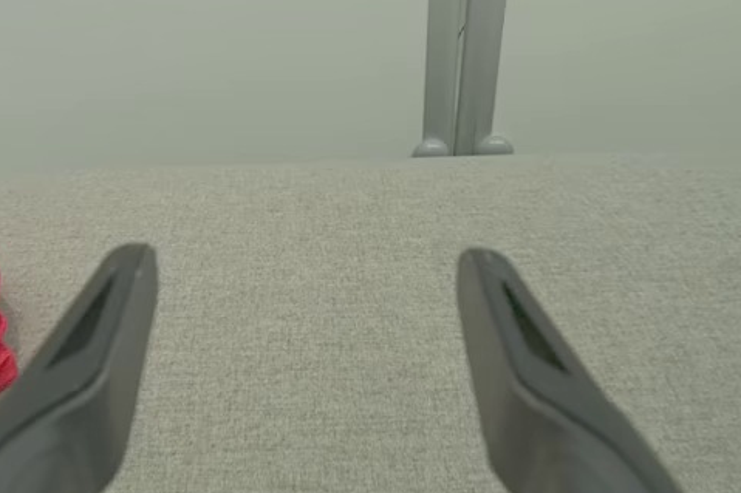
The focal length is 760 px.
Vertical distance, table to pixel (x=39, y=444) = 14.7 cm
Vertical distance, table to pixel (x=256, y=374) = 0.0 cm
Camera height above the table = 20.2 cm
